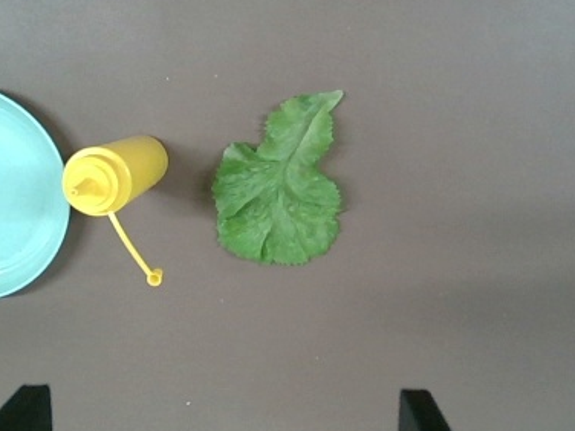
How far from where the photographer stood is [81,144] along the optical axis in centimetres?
52.9

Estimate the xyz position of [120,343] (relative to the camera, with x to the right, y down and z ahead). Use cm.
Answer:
(-16.2, 12.3, 57.2)

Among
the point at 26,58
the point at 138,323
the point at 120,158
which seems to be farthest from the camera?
the point at 138,323

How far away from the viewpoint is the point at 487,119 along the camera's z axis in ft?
1.725

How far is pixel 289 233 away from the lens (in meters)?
0.542

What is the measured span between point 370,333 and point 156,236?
22.2 cm

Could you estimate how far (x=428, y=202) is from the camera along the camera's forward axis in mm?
542

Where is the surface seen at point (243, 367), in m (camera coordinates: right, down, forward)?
(-0.043, 0.147, 0.578)

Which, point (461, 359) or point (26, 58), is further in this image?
point (461, 359)

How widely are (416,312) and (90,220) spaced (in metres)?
0.316

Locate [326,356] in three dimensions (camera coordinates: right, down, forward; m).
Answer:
(0.037, 0.135, 0.576)

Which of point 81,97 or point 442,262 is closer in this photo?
point 81,97

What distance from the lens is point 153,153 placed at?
483mm

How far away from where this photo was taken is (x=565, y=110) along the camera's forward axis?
1.720ft

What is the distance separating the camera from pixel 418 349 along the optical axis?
0.574m

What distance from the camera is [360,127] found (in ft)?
1.730

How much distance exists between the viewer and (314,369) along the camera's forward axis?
57.9 cm

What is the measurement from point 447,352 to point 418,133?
0.212 metres

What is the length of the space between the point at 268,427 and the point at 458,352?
0.198m

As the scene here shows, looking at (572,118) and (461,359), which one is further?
(461,359)

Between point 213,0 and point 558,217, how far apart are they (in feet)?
1.202

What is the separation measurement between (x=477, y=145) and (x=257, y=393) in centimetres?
31.3

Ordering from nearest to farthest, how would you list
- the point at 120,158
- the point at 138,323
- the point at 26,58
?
the point at 120,158 → the point at 26,58 → the point at 138,323
